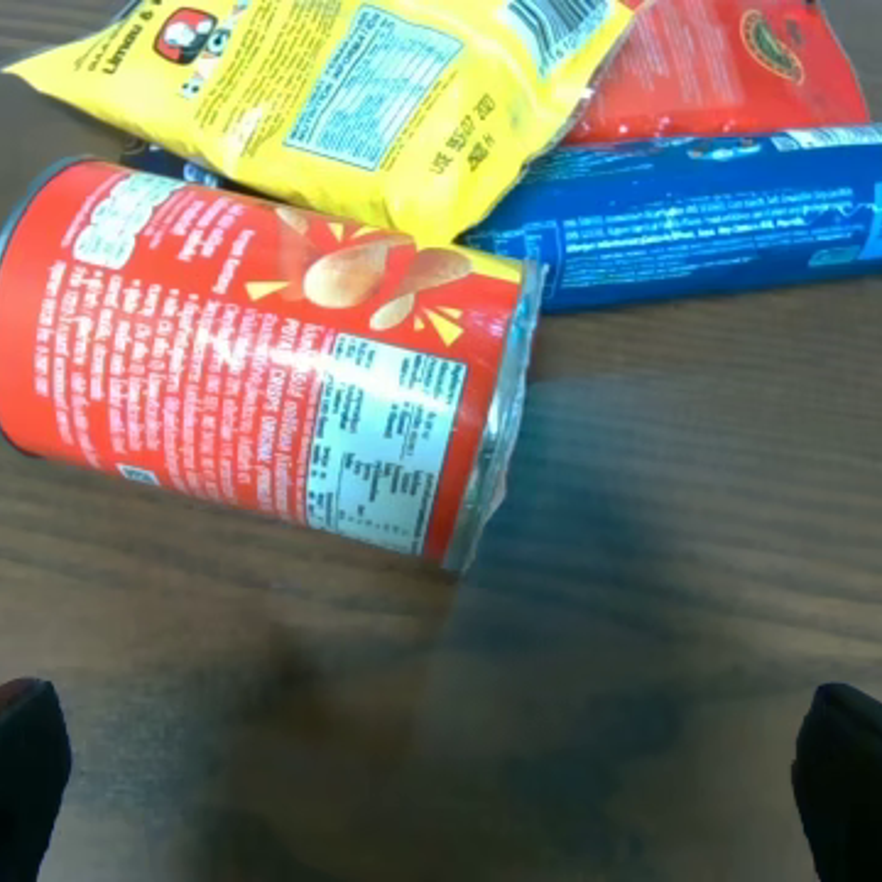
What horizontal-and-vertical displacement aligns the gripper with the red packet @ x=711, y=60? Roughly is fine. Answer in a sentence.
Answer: In the wrist camera view, aligning the jaws with the red packet @ x=711, y=60 takes a move of 9 centimetres right and 7 centimetres up.
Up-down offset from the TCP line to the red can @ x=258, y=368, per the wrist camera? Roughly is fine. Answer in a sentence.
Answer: To line the gripper up with the red can @ x=258, y=368 in its own frame, it must move 2 centimetres up.
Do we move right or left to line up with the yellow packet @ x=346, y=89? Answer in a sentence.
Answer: Aligning the TCP with the yellow packet @ x=346, y=89 requires a shift to the left.
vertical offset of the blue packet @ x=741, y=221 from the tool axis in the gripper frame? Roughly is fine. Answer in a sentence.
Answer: The gripper-frame vertical offset from the gripper line to the blue packet @ x=741, y=221 comes out to 3 centimetres up.
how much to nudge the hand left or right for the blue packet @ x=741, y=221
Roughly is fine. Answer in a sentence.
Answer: To line the gripper up with the blue packet @ x=741, y=221, it needs to move 9 centimetres right.
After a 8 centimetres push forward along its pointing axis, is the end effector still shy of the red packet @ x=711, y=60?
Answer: yes
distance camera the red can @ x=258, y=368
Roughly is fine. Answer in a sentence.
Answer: Seen from the camera, the red can @ x=258, y=368 lies at a depth of 14 centimetres.
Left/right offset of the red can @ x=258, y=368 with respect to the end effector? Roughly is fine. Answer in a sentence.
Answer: I need to move sideways to line up with the red can @ x=258, y=368, and the move is 3 centimetres left.
